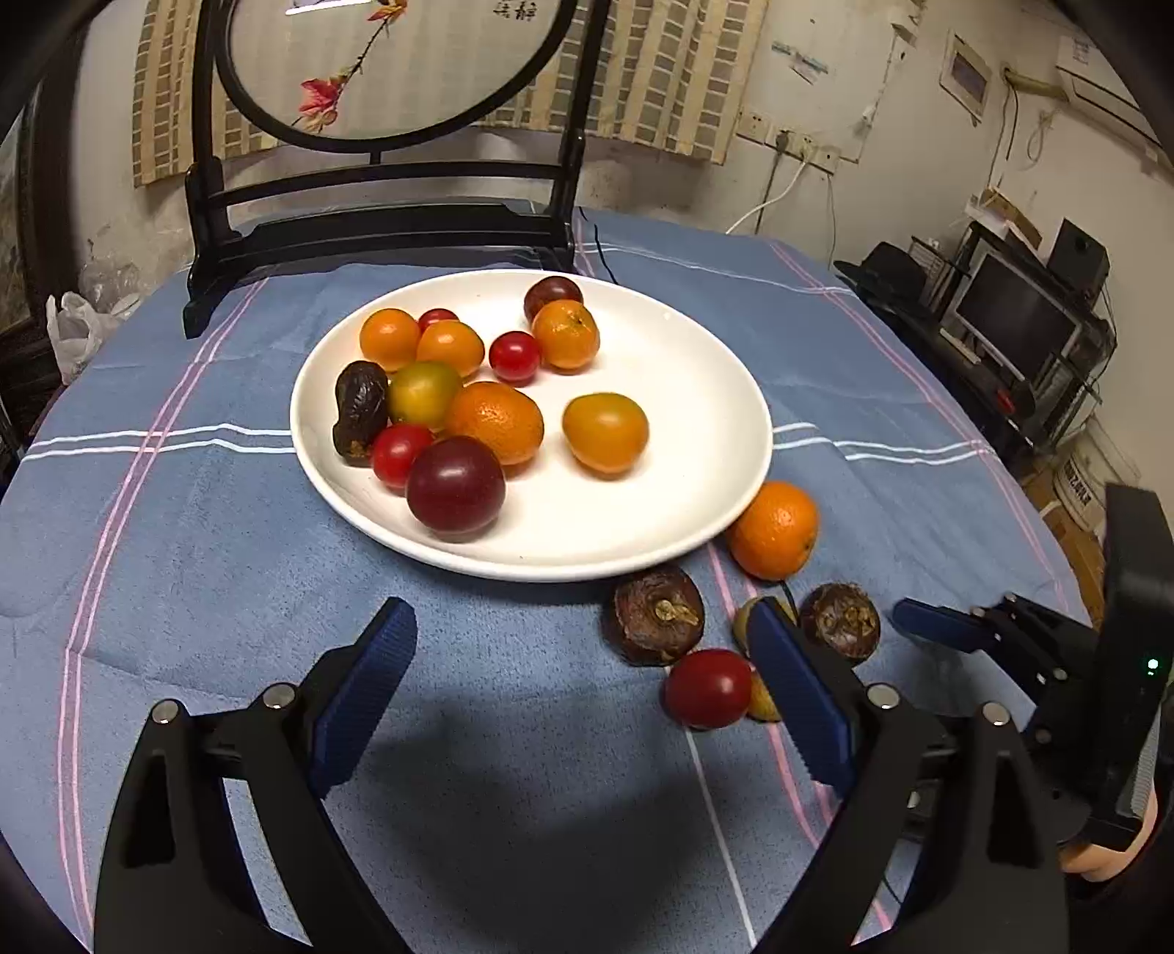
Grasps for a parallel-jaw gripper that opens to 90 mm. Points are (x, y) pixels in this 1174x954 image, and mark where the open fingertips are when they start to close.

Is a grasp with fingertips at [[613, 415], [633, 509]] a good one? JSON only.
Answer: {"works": true}

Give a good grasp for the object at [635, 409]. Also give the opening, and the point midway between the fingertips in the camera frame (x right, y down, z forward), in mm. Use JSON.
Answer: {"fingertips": [[552, 414], [666, 482]], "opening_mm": 69, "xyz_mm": [13, -18, 226]}

